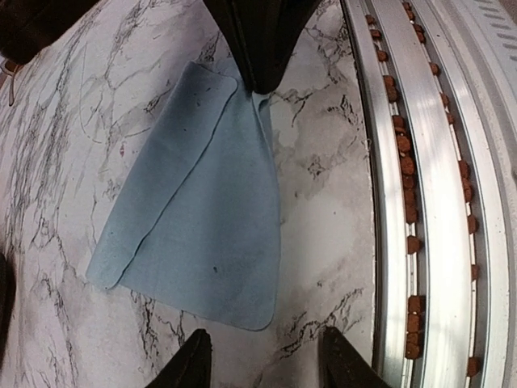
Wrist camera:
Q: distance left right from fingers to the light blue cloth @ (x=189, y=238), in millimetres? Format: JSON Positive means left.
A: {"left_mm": 36}
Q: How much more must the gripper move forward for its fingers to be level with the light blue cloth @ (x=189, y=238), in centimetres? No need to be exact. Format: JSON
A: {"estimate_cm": 4}
